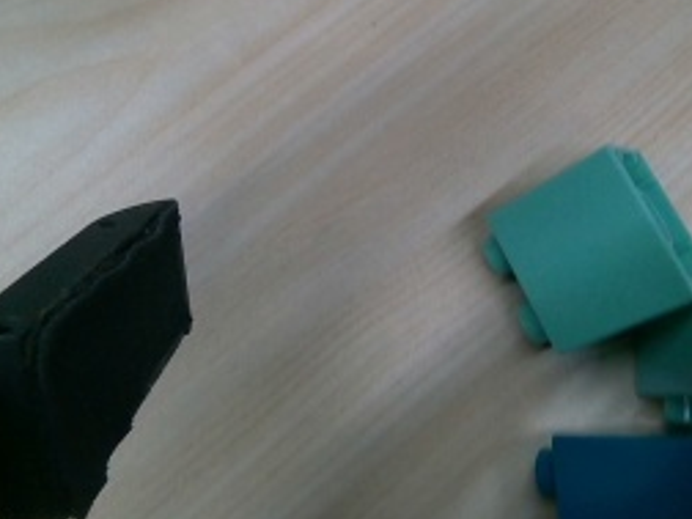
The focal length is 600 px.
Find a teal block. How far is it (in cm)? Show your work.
Location: (594, 245)
Edges: (549, 178), (631, 325)
Apparent size = sqrt((631 - 549)**2 + (325 - 178)**2) = 168 px
Physical size ~ 3.1 cm
Depth = focal length * physical size / apparent size = 600 * 3.1 / 168 = 11.1 cm
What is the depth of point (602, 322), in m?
0.113
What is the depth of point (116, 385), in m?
0.073
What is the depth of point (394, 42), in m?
0.150
